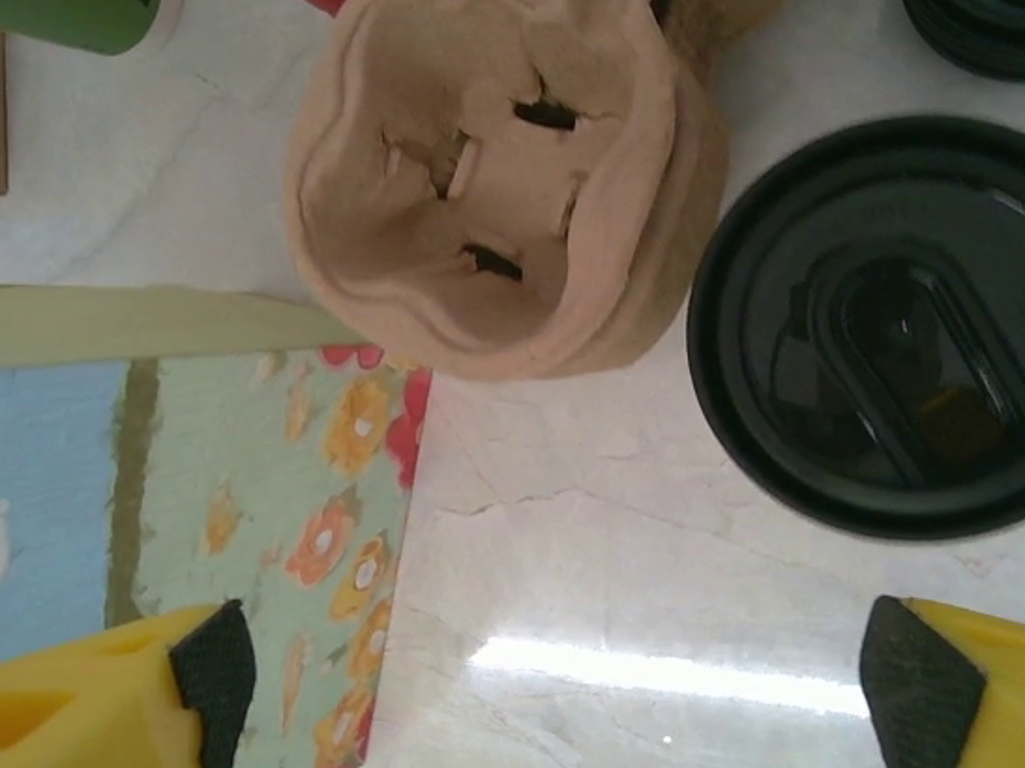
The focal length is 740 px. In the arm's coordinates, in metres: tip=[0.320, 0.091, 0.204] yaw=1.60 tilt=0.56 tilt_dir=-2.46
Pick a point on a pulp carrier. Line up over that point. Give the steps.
Pulp carrier: pixel (506, 192)
Going straight down, the gripper lands at: (741, 443)
Error right in the image: about -0.062 m
Error up in the image: about 0.086 m
Image right, in the arm's axes = (cos(yaw), sin(yaw)) = (cos(1.60), sin(1.60)) = (-0.029, 1.000)
Image up, in the arm's axes = (-sin(yaw), cos(yaw)) = (-1.000, -0.029)
Move = error right * image right + error up * image up = -0.062 * (-0.029, 1.000) + 0.086 * (-1.000, -0.029) = (-0.084, -0.064) m
Goal = tip + move = (0.320, 0.091) + (-0.084, -0.064) = (0.236, 0.027) m
Length of the move = sqrt((-0.084)^2 + (-0.064)^2) = 0.106 m
Lined up before moving (within 0.02 m)? 0.106 >= 0.02, so no
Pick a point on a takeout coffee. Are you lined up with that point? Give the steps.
Takeout coffee: pixel (919, 324)
Going straight down, the gripper lands at: (741, 443)
Error right in the image: about 0.048 m
Error up in the image: about 0.041 m
Image right, in the arm's axes = (cos(yaw), sin(yaw)) = (cos(1.60), sin(1.60)) = (-0.029, 1.000)
Image up, in the arm's axes = (-sin(yaw), cos(yaw)) = (-1.000, -0.029)
Move = error right * image right + error up * image up = 0.048 * (-0.029, 1.000) + 0.041 * (-1.000, -0.029) = (-0.042, 0.047) m
Goal = tip + move = (0.320, 0.091) + (-0.042, 0.047) = (0.278, 0.138) m
Length of the move = sqrt((-0.042)^2 + 0.047^2) = 0.063 m
Lined up (within 0.02 m)? 0.063 >= 0.02, so no
